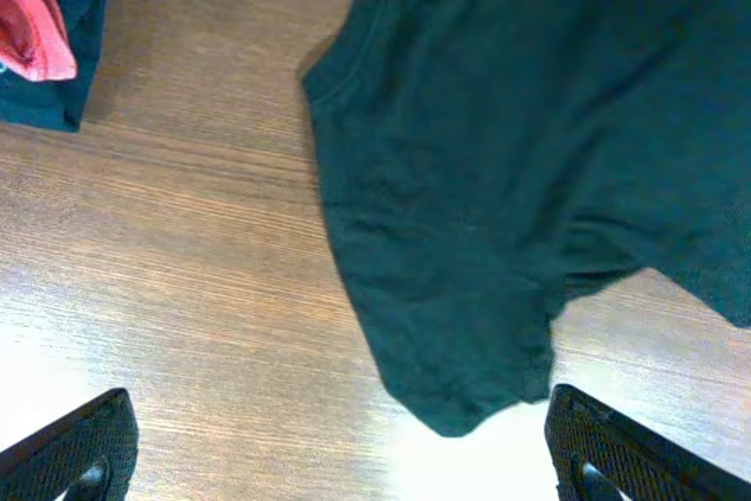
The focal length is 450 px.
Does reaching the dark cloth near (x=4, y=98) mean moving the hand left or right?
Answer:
Left
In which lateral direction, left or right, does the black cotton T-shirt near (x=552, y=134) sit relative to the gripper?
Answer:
Right
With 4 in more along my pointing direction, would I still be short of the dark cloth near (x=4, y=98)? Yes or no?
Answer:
Yes
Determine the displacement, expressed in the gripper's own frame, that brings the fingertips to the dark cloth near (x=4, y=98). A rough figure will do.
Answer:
Left: 0.19 m, up: 0.04 m, forward: 0.19 m
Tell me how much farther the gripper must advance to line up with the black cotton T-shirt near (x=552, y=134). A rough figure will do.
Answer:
0.25 m
